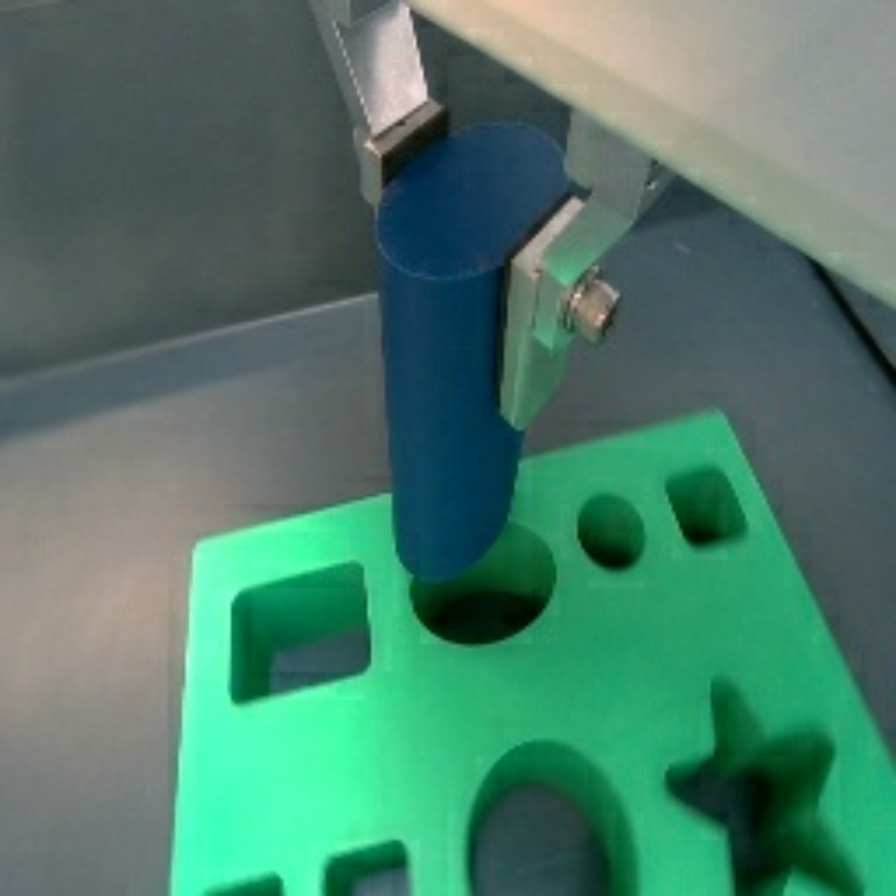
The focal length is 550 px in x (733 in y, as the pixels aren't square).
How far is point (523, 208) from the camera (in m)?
0.12
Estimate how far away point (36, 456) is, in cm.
31.4
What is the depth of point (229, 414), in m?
0.32
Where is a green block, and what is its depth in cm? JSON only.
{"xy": [666, 642], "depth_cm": 19.5}
